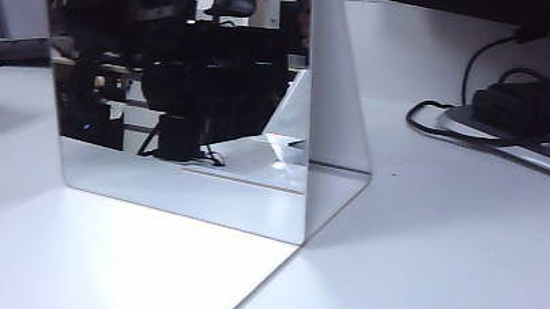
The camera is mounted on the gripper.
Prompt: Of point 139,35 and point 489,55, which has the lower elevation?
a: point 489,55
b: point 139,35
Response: a

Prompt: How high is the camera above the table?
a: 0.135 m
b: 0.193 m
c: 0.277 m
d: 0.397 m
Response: b

